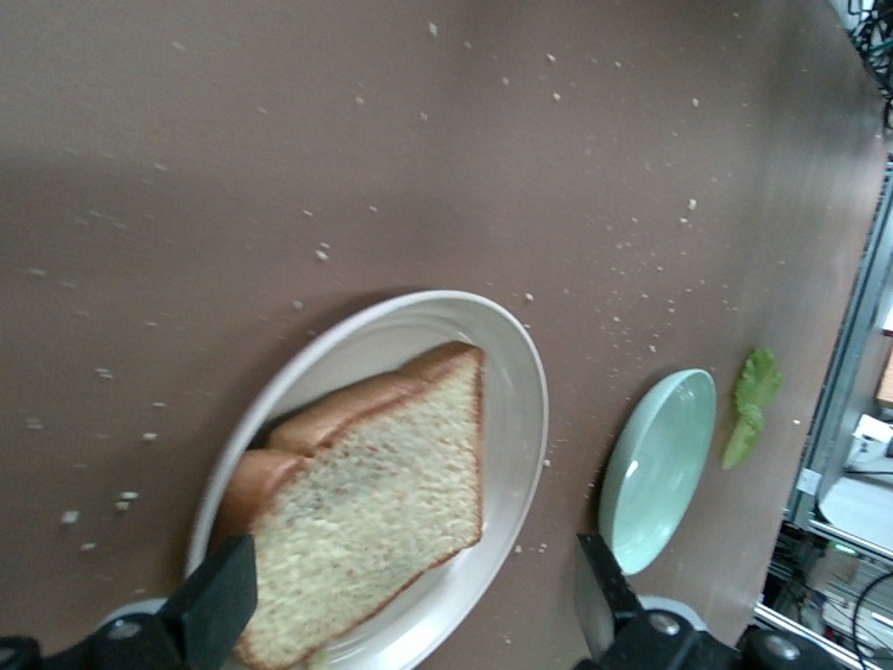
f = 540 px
1. Along the direction of approach, how far does the mint-green plate near x=659, y=468 lie ahead of the tips? Measure in cm. No need to be exact. Don't use digits.
Thirty-six centimetres
2. How far do the fingertips need to slide left or right to match up with the mint-green plate near x=659, y=468? Measure in cm. No need to be exact. Don't use digits.
Twenty-two centimetres right
3. how far do the fingers have to go forward to get to the beige plate near x=523, y=405
Measure in cm. No need to be exact. Don't use digits.
Fifteen centimetres
